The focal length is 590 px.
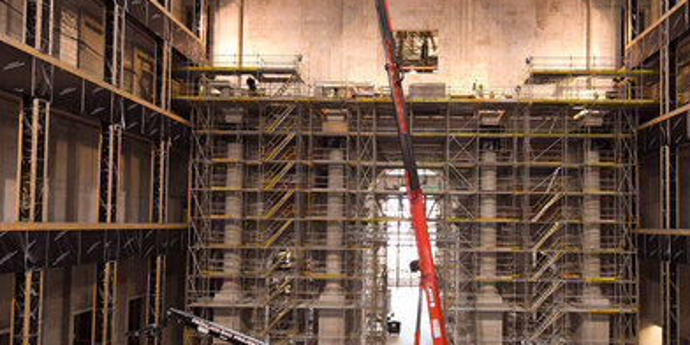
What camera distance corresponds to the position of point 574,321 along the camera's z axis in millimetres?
22454

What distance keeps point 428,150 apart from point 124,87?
11.5 metres

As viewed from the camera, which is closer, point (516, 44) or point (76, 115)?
point (76, 115)

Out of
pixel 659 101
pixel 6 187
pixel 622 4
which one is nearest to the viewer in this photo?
pixel 6 187

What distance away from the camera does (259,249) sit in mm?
22949

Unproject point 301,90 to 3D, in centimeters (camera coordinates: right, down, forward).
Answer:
(-171, -337, 2465)

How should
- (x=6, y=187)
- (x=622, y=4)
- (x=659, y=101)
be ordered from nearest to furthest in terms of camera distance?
(x=6, y=187)
(x=659, y=101)
(x=622, y=4)

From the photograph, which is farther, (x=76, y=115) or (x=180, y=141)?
(x=180, y=141)

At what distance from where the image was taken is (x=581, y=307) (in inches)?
830

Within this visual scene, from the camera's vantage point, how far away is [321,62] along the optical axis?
83.9ft

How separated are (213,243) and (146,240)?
337 centimetres

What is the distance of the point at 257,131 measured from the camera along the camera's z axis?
76.7 feet

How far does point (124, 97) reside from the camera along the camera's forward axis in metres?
19.0

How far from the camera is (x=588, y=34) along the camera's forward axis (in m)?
24.3

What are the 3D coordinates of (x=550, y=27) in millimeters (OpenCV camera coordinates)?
(8790, -6224, 24593)

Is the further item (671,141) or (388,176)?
(388,176)

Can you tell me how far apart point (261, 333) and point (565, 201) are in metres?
12.4

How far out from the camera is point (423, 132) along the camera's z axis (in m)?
22.2

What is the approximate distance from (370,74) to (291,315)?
1048 centimetres

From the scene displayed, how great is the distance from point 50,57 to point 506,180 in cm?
1599

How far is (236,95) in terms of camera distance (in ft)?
77.3

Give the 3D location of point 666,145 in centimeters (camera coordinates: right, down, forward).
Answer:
(1081, -92, 1897)

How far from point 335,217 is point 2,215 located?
34.4ft
